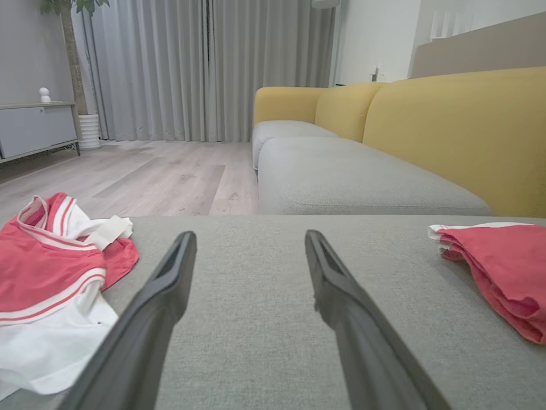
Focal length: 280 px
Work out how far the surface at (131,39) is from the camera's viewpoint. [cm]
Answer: 324.8 centimeters
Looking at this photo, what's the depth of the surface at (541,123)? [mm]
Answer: 689 millimeters
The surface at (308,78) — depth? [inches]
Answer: 141.3 inches
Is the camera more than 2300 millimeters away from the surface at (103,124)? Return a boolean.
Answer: True
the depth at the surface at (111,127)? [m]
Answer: 3.531 meters
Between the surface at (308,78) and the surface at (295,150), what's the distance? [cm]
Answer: 276.9 centimeters
